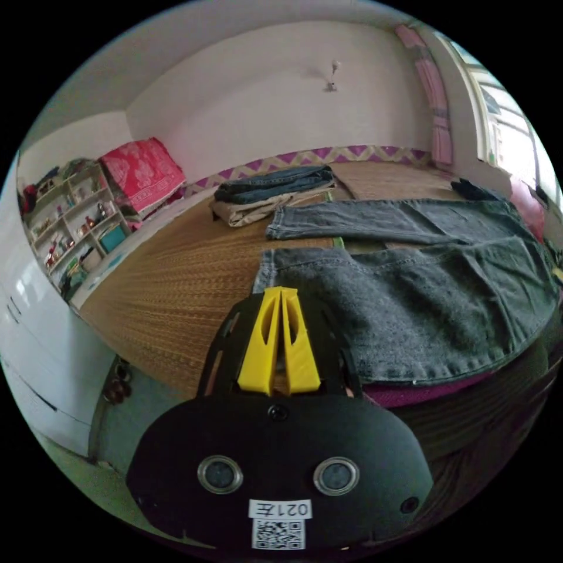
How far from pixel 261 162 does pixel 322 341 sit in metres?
2.376

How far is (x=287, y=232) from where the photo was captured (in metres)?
0.362

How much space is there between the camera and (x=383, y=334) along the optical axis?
0.536 feet

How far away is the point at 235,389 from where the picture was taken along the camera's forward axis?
6.1cm

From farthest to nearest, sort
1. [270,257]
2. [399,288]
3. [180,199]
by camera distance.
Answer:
[180,199]
[270,257]
[399,288]

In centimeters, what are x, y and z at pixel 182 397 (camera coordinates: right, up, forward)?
(-12.7, -13.8, 15.6)

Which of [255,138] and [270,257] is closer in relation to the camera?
[270,257]

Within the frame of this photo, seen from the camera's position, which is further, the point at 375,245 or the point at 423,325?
the point at 375,245

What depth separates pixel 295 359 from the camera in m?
0.072

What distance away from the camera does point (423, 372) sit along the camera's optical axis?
0.393 ft

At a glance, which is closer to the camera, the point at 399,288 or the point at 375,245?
the point at 399,288

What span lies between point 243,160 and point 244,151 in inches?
5.10

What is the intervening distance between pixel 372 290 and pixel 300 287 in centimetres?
10.0

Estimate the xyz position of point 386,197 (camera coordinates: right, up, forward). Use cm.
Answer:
(37.5, 33.0, 49.5)

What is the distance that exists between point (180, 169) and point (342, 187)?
8.606 feet

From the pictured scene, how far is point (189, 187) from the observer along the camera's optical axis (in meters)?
2.076

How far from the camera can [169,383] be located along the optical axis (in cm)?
17.1

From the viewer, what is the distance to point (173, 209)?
154.6 cm

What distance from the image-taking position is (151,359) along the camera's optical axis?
200 mm

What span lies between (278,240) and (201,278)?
7.40 inches

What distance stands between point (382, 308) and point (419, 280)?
3.65 inches

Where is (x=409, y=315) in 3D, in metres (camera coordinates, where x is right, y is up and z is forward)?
(0.158, -0.036, 0.175)

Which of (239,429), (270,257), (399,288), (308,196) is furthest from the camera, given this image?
(308,196)
